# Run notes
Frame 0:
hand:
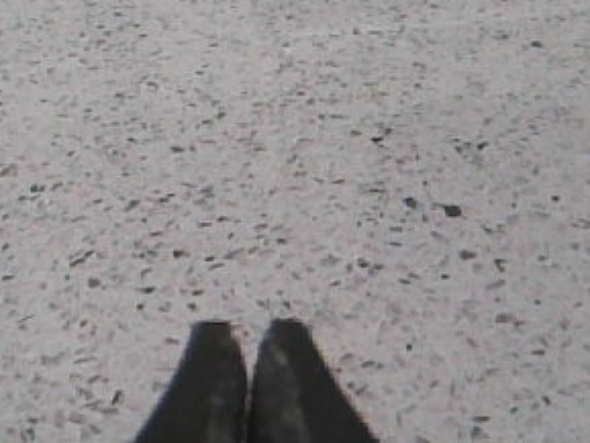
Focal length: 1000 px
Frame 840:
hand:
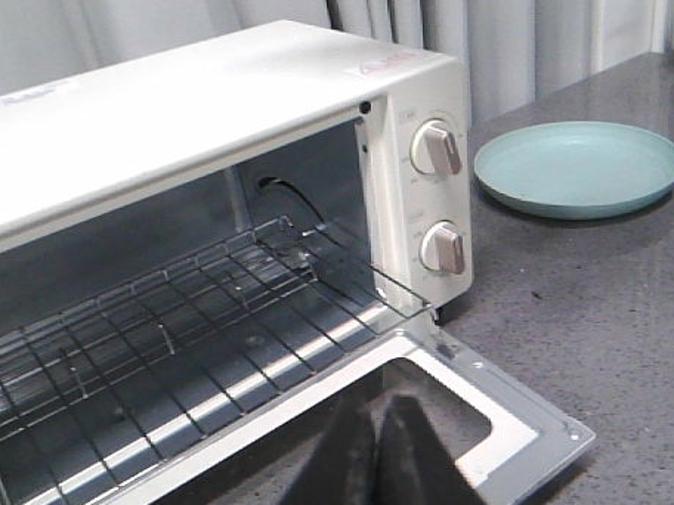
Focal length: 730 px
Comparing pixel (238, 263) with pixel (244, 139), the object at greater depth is pixel (238, 263).
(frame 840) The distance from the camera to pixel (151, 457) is 41.7 centimeters.
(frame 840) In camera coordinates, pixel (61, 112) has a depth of 43.9 centimeters.
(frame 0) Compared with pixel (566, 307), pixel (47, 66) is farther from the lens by 6.7 centimeters.
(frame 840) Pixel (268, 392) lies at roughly 45.1 centimeters from the camera.
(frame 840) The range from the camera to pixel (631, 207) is 62.5 centimeters.
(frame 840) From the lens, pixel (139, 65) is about 50.7 centimeters away.
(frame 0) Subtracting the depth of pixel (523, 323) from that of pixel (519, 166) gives 3.3 centimeters.
